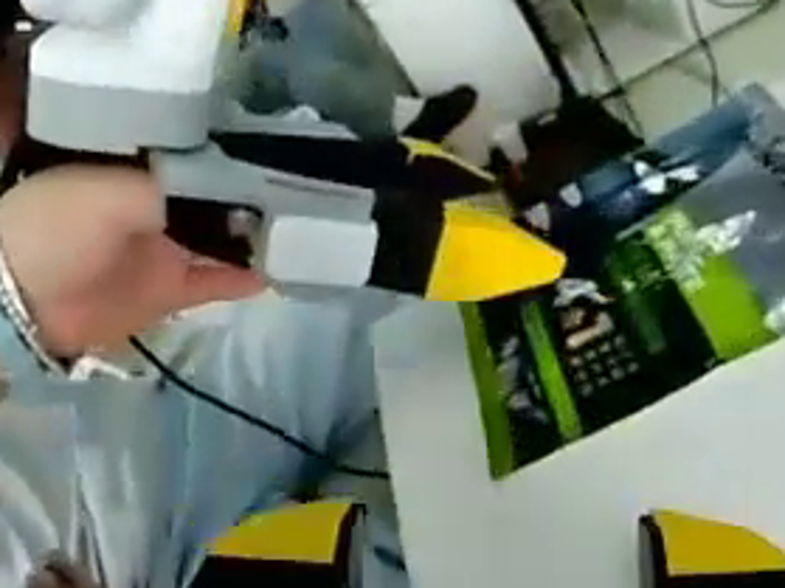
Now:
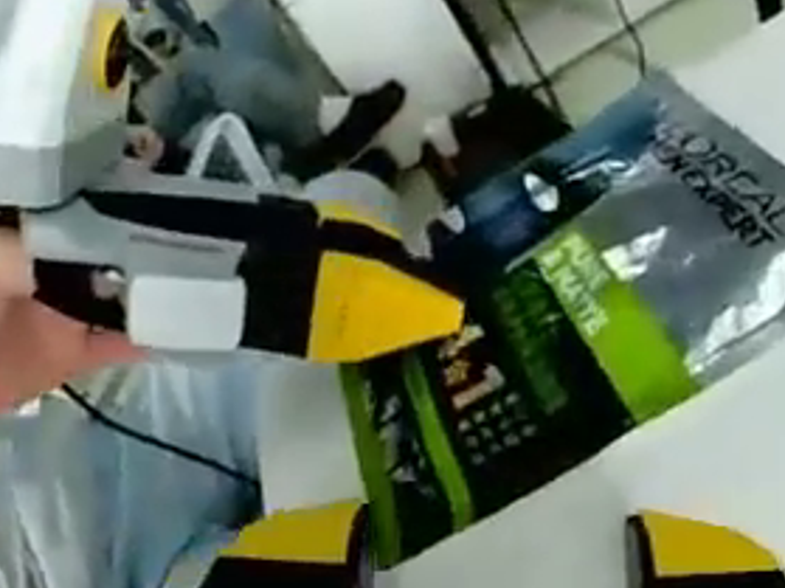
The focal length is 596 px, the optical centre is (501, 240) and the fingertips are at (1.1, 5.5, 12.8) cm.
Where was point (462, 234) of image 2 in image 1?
[579, 208]
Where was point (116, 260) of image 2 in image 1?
[252, 200]
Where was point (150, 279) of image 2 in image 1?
[287, 219]
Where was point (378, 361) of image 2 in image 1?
[493, 303]
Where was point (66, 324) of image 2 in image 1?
[187, 262]
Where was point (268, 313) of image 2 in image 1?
[395, 256]
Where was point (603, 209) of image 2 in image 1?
[701, 194]
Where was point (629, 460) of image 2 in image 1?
[717, 394]
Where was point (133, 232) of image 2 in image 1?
[268, 175]
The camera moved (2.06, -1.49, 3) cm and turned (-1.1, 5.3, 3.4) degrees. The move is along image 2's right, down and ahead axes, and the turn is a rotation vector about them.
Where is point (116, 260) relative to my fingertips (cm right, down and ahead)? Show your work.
Match in image 1: (252, 200)
Lens distortion: too large to triangulate
Depth by eye ~ 13.6 cm
Right of the camera ~ -10.4 cm
Down from the camera ~ 0.5 cm
From the fingertips = (right, down, depth) - fingertips = (-10.4, 0.5, 13.6) - (1.1, 5.5, 12.8) = (-11.5, -5.0, 0.8) cm
Between the fingers? no
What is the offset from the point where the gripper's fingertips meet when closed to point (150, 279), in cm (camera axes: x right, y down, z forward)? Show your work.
Match in image 1: (287, 219)
Lens distortion: too large to triangulate
Depth by eye ~ 13.6 cm
Right of the camera ~ -9.2 cm
Down from the camera ~ 1.0 cm
From the fingertips = (right, down, depth) - fingertips = (-9.2, 1.0, 13.6) - (1.1, 5.5, 12.8) = (-10.3, -4.5, 0.8) cm
Between the fingers? no
